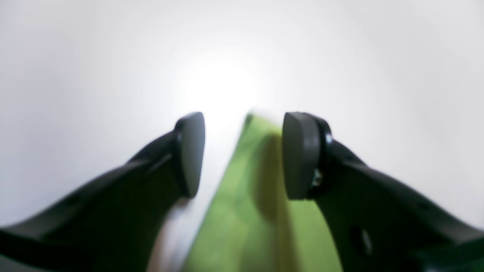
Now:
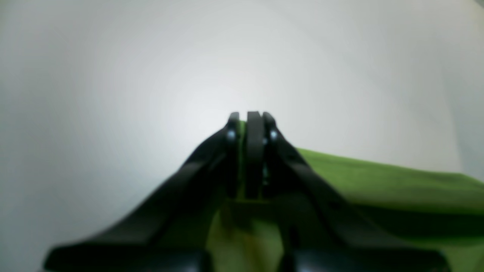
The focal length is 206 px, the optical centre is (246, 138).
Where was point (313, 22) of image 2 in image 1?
[382, 43]
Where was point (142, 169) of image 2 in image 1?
hidden
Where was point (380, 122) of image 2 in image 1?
[432, 194]
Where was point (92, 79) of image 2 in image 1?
[83, 78]
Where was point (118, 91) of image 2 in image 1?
[119, 105]
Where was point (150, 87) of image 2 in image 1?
[163, 105]
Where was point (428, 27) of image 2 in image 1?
out of view
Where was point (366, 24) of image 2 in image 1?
[441, 58]
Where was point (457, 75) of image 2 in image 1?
out of view
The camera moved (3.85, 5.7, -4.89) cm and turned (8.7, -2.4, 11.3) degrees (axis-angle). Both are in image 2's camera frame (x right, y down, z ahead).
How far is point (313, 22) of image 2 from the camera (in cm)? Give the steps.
In image 1: (382, 43)
Lens distortion: small
Corrected for the turn = (382, 43) rotated by (-8.7, 2.4, -11.3) degrees = (368, 53)
Shift in x = 368 − 313 = 55 px
Pixels from centre = 368 − 246 = 122 px
Depth = (focal length × move right − pixels from centre × move ahead) ÷ shift = (206 × 3.85 − 122 × (-4.89)) ÷ 55 = (793.1 − (-596.58)) ÷ 55 = 1389.68 ÷ 55 = 25.3 cm
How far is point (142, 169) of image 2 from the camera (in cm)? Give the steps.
In image 1: hidden, so can't triangulate
Estimated depth ≈ 16.4 cm
